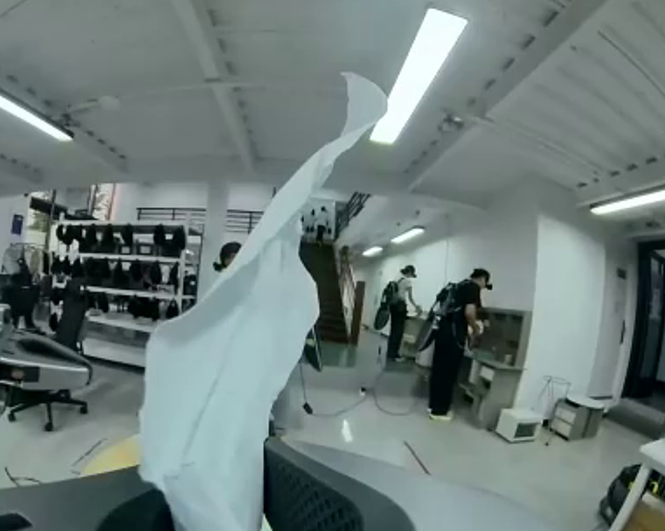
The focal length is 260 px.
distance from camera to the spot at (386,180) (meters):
3.5
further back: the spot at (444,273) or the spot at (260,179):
spot at (444,273)
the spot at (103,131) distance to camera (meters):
2.2
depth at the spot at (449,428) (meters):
2.5
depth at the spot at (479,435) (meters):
2.3
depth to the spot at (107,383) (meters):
1.9
